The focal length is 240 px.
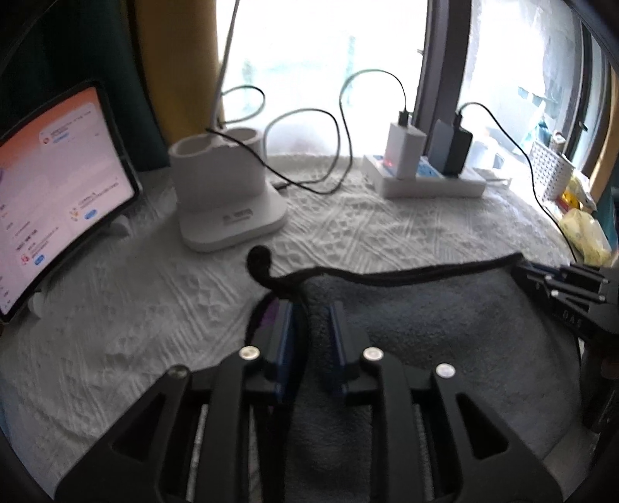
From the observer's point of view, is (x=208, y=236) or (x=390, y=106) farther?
(x=390, y=106)

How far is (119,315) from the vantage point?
0.443 feet

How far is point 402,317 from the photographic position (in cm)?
14.2

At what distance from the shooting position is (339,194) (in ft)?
0.848

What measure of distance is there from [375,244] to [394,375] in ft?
0.497

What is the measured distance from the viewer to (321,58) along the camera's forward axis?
302 mm

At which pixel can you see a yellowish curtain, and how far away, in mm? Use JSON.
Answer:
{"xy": [174, 69], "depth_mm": 174}

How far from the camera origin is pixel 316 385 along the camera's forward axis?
112 millimetres

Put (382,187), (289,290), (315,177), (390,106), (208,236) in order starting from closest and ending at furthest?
1. (289,290)
2. (208,236)
3. (382,187)
4. (315,177)
5. (390,106)

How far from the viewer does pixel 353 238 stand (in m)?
0.208

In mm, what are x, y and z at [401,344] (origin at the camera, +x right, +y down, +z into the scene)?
(57, 57, 129)

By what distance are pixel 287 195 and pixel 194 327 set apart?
0.545 ft

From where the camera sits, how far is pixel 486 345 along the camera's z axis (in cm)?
12.5

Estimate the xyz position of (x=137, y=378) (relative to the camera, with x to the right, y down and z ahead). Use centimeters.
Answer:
(-10.9, 8.2, 10.6)

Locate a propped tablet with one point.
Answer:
[58, 185]

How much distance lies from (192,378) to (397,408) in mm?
67

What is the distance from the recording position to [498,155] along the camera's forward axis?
0.440 metres

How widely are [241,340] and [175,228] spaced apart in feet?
0.445

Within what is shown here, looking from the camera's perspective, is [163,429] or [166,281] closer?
[163,429]
